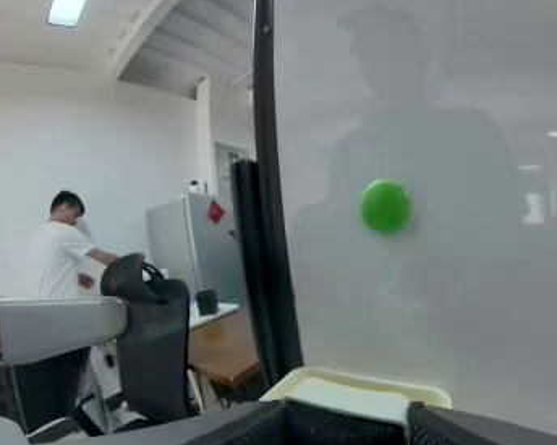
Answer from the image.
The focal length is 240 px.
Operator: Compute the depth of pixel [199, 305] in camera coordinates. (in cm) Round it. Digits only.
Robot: 137
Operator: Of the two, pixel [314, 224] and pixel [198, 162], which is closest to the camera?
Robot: pixel [314, 224]
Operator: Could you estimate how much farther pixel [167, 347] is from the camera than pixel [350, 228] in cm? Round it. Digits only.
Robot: 60
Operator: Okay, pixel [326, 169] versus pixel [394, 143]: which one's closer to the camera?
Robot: pixel [394, 143]
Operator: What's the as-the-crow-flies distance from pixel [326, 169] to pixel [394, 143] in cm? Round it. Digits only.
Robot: 5
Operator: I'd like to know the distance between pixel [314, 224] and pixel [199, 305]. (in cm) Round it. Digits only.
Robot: 136
